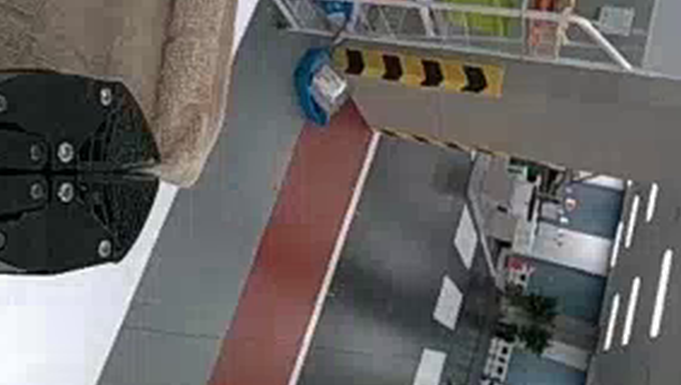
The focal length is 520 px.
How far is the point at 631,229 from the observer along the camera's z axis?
11300 mm

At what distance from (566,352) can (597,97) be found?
12.443 metres

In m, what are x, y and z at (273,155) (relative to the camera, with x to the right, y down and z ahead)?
(-0.285, -0.159, 2.196)

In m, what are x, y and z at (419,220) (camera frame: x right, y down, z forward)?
(0.721, 0.247, 4.805)

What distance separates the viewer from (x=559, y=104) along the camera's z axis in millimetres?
2171

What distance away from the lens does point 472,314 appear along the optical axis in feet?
31.690

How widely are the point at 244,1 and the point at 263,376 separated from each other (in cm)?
238.8

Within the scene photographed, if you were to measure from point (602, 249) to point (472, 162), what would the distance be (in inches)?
287.04

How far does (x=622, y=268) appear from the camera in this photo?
1141.1cm

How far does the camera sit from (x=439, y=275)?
20.594 feet

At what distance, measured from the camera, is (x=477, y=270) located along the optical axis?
29.940 ft

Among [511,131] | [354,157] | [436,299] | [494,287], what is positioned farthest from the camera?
[494,287]

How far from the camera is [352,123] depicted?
9.527ft

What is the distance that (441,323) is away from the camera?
23.319 ft

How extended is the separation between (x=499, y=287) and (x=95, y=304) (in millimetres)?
12593

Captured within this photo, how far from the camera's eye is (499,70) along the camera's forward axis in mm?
2133

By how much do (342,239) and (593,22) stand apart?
178.3 cm

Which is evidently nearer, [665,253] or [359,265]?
[359,265]

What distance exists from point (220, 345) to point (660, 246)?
28.292 feet

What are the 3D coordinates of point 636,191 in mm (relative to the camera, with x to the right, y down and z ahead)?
(6322, -36, 11215)

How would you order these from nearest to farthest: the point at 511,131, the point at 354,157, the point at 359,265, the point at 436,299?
the point at 511,131
the point at 354,157
the point at 359,265
the point at 436,299

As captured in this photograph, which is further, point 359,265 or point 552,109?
point 359,265

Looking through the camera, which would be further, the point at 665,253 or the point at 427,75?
the point at 665,253
